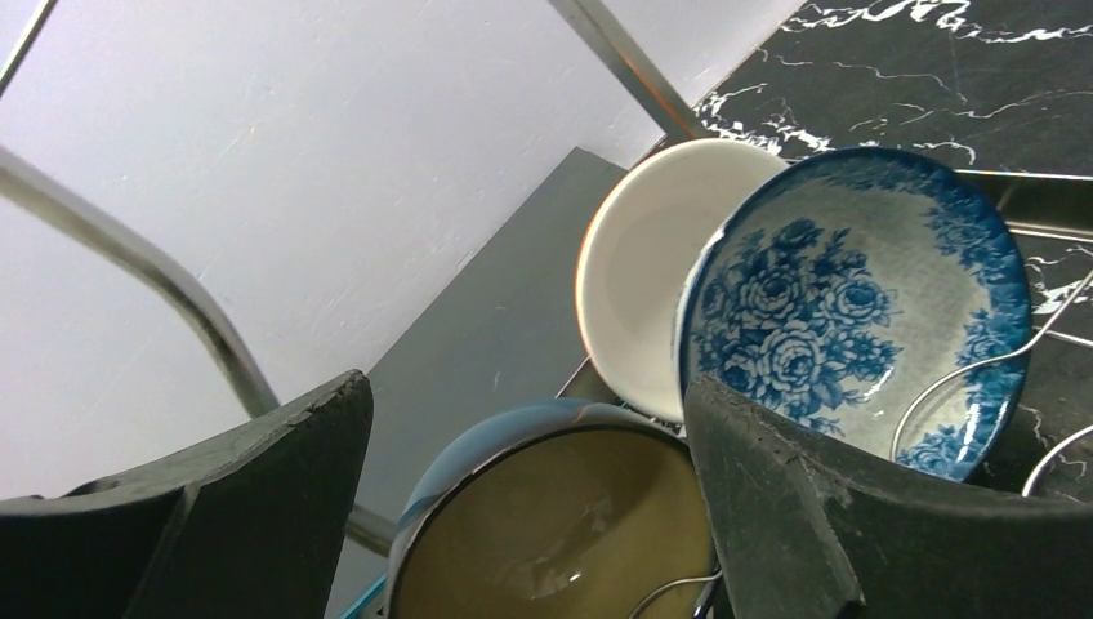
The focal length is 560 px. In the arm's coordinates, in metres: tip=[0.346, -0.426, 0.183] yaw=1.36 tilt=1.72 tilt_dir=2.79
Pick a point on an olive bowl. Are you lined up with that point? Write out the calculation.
Olive bowl: pixel (556, 542)
Spot straight below the gripper: (772, 574)
Offset right in the picture ≈ -0.057 m
Offset up in the picture ≈ 0.008 m
Picture right, in the arm's axes = (cos(yaw), sin(yaw)) = (cos(1.36), sin(1.36)) = (0.209, 0.978)
Picture up, in the arm's axes = (-sin(yaw), cos(yaw)) = (-0.978, 0.209)
Move = offset right * picture right + offset up * picture up = -0.057 * (0.209, 0.978) + 0.008 * (-0.978, 0.209) = (-0.020, -0.054) m
Goal = tip + move = (0.346, -0.426) + (-0.020, -0.054) = (0.326, -0.480) m
Length of the move = sqrt((-0.020)^2 + (-0.054)^2) = 0.058 m
Lined up (within 0.02 m)? 0.058 >= 0.02, so no
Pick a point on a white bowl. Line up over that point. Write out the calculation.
White bowl: pixel (646, 258)
Spot straight below the gripper: (772, 574)
Offset right in the picture ≈ 0.023 m (measured parallel to the ground, though from here the point appears left of the landing spot)
Offset up in the picture ≈ 0.094 m
Picture right, in the arm's axes = (cos(yaw), sin(yaw)) = (cos(1.36), sin(1.36)) = (0.209, 0.978)
Picture up, in the arm's axes = (-sin(yaw), cos(yaw)) = (-0.978, 0.209)
Move = offset right * picture right + offset up * picture up = 0.023 * (0.209, 0.978) + 0.094 * (-0.978, 0.209) = (-0.087, 0.042) m
Goal = tip + move = (0.346, -0.426) + (-0.087, 0.042) = (0.259, -0.384) m
Length of the move = sqrt((-0.087)^2 + 0.042^2) = 0.097 m
Lined up before moving (within 0.02 m)? 0.097 >= 0.02, so no
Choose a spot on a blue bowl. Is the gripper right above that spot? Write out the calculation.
Blue bowl: pixel (857, 310)
Spot straight below the gripper: (772, 574)
Offset right in the picture ≈ 0.078 m
Offset up in the picture ≈ 0.060 m
Picture right, in the arm's axes = (cos(yaw), sin(yaw)) = (cos(1.36), sin(1.36)) = (0.209, 0.978)
Picture up, in the arm's axes = (-sin(yaw), cos(yaw)) = (-0.978, 0.209)
Move = offset right * picture right + offset up * picture up = 0.078 * (0.209, 0.978) + 0.060 * (-0.978, 0.209) = (-0.042, 0.089) m
Goal = tip + move = (0.346, -0.426) + (-0.042, 0.089) = (0.304, -0.337) m
Length of the move = sqrt((-0.042)^2 + 0.089^2) = 0.098 m
Lined up (within 0.02 m)? 0.098 >= 0.02, so no
